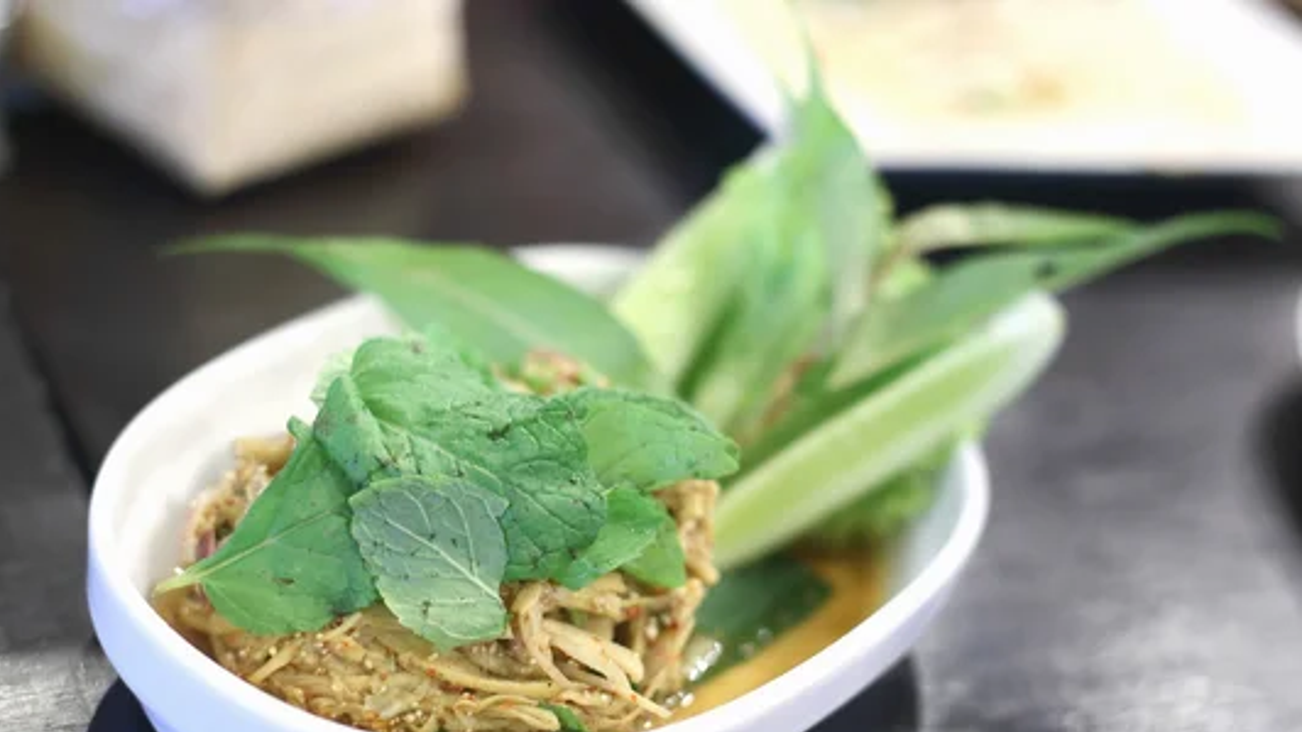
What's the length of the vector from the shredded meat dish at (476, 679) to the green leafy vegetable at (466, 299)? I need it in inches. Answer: approximately 4.5 inches
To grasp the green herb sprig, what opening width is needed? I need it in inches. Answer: approximately 2.1 inches
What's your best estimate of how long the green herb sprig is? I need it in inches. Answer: approximately 4.0 inches
